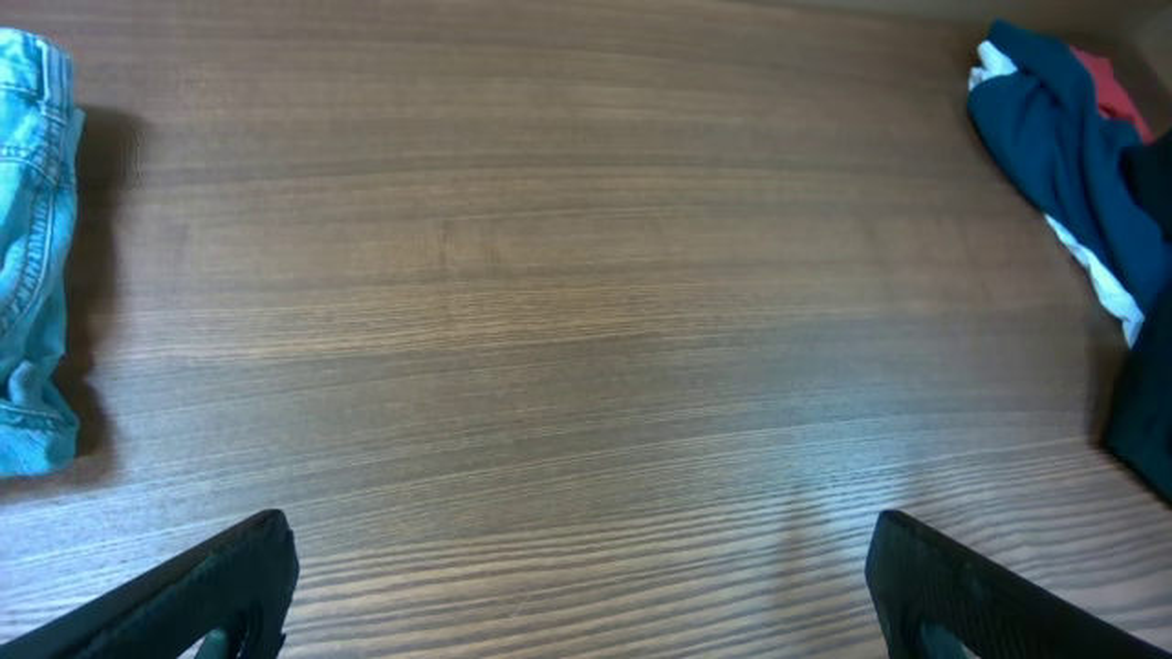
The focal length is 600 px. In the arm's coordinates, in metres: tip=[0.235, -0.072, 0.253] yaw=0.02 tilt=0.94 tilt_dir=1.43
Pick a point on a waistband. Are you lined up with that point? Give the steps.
Waistband: pixel (39, 64)
Where the gripper would land, going straight down: (475, 602)
Gap right in the image ≈ -0.283 m
Gap up in the image ≈ 0.277 m
Image right, in the arm's axes = (cos(yaw), sin(yaw)) = (cos(0.02), sin(0.02)) = (1.000, 0.020)
Image up, in the arm's axes = (-sin(yaw), cos(yaw)) = (-0.020, 1.000)
Move = gap right · image right + gap up · image up = -0.283 · (1.000, 0.020) + 0.277 · (-0.020, 1.000) = (-0.289, 0.271) m
Target = tip + move = (0.235, -0.072) + (-0.289, 0.271) = (-0.054, 0.199) m
Length of the move = √((-0.289)² + 0.271²) = 0.396 m
Lined up (within 0.02 m)? 0.396 ≥ 0.02, so no
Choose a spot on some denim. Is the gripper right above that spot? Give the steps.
Denim: pixel (43, 118)
Where the gripper would land, going straight down: (475, 602)
Gap right in the image ≈ -0.272 m
Gap up in the image ≈ 0.243 m
Image right, in the arm's axes = (cos(yaw), sin(yaw)) = (cos(0.02), sin(0.02)) = (1.000, 0.020)
Image up, in the arm's axes = (-sin(yaw), cos(yaw)) = (-0.020, 1.000)
Move = gap right · image right + gap up · image up = -0.272 · (1.000, 0.020) + 0.243 · (-0.020, 1.000) = (-0.277, 0.238) m
Target = tip + move = (0.235, -0.072) + (-0.277, 0.238) = (-0.042, 0.166) m
Length of the move = √((-0.277)² + 0.238²) = 0.365 m
Lined up (within 0.02 m)? 0.365 ≥ 0.02, so no
